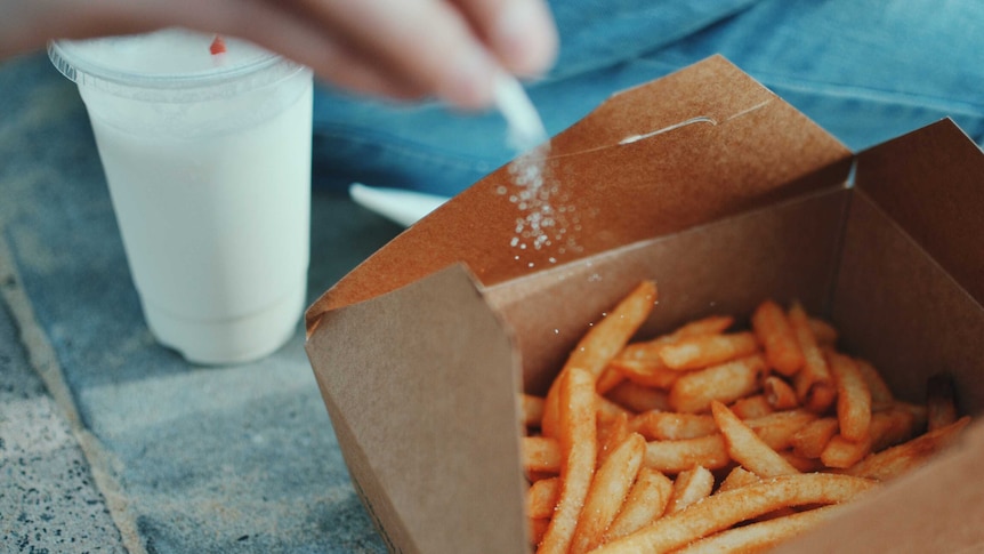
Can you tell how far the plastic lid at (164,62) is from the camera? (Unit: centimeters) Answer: 55.1
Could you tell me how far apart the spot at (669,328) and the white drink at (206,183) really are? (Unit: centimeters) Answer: 18.9
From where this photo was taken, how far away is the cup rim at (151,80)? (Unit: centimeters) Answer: 52.7
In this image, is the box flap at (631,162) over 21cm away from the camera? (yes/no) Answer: Yes.
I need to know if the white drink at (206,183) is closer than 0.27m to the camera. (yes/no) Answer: No.
